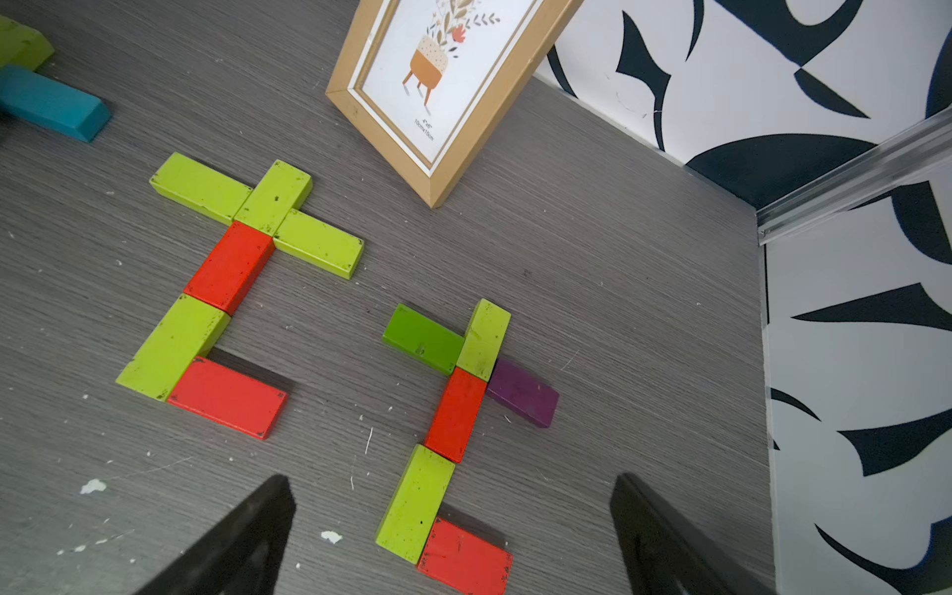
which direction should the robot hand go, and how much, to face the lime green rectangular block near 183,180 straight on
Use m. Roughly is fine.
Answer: left 0.21 m / up 0.05 m
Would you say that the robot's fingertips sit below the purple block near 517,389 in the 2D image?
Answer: yes
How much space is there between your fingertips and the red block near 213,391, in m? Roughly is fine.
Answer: 0.19 m
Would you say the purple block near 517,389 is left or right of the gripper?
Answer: right
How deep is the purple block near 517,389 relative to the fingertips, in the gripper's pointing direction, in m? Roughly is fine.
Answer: 0.15 m
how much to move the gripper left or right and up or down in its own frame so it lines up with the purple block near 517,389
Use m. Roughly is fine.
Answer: right 0.04 m / down 0.09 m
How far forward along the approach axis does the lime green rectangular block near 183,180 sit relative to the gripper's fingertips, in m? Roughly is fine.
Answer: 0.19 m
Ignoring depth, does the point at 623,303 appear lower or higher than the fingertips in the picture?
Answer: higher
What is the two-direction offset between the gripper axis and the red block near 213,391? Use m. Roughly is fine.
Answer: left 0.16 m / down 0.05 m
